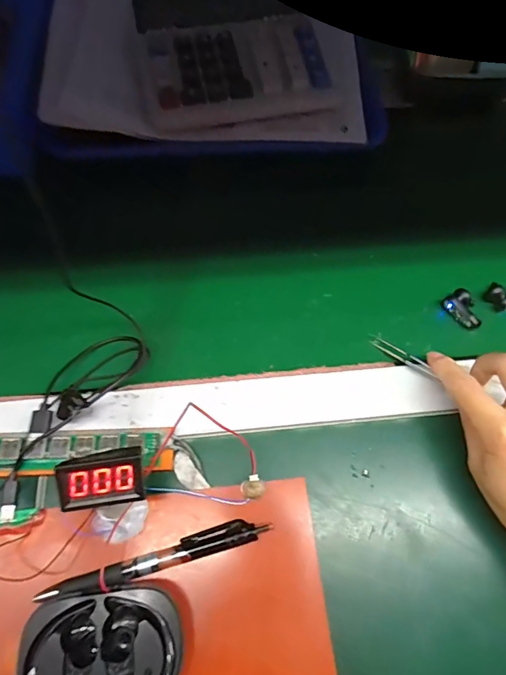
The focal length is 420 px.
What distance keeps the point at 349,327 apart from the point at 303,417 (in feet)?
0.307

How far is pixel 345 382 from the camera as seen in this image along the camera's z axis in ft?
1.109

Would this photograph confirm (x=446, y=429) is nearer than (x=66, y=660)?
No

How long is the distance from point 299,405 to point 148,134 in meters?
0.288

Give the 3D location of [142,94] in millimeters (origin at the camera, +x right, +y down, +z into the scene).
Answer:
(-105, -231, 399)

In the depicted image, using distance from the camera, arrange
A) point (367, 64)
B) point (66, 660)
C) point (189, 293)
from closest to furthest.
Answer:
point (66, 660) < point (189, 293) < point (367, 64)

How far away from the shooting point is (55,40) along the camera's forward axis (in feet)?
1.312

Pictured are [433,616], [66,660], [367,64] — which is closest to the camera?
[66,660]

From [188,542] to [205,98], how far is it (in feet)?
1.243

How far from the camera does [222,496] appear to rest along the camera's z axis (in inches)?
11.31

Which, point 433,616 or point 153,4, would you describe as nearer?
point 433,616

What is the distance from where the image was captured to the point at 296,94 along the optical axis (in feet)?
1.310

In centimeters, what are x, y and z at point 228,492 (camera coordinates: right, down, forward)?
(-1.7, 10.7, 28.8)

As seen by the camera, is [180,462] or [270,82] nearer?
[180,462]

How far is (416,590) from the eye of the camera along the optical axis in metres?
0.282

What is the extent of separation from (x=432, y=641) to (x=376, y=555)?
0.059 meters

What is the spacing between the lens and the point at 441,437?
31.0 centimetres

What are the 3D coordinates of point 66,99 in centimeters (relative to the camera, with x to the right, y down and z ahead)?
(-17.2, -22.0, 38.8)

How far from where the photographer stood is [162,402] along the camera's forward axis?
12.97 inches

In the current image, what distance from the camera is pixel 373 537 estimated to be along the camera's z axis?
0.292 meters

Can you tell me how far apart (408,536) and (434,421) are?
0.085 meters

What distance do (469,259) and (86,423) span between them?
1.189 ft

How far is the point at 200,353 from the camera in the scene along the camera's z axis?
0.358 metres
